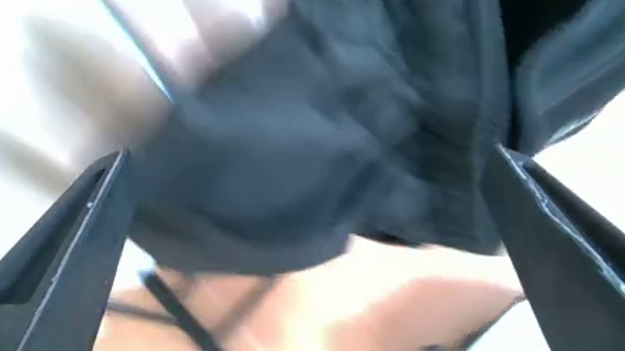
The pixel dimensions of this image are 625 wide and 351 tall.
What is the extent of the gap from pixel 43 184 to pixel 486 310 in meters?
1.02

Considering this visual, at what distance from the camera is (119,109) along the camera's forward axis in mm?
886

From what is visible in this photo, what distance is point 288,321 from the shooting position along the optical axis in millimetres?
1214

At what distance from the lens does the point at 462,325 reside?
3.783 ft

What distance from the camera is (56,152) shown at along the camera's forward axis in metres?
0.79

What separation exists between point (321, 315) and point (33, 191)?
2.415 feet

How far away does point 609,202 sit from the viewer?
1211 mm

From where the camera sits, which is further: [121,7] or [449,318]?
[449,318]

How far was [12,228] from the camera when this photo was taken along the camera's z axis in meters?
0.85

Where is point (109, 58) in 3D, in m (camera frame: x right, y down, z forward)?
(-0.340, -0.196, 0.760)

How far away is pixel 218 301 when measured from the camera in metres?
1.26

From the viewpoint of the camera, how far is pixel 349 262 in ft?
4.08

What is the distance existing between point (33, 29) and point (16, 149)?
216 millimetres

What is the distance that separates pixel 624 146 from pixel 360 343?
0.84m

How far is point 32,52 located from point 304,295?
2.790 feet

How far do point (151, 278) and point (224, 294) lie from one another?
0.22 m

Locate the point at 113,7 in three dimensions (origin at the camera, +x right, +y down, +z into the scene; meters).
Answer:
(-0.302, -0.255, 0.692)

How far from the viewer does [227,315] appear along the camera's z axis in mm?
1240

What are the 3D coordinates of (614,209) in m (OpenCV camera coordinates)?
(0.738, 0.085, 1.204)
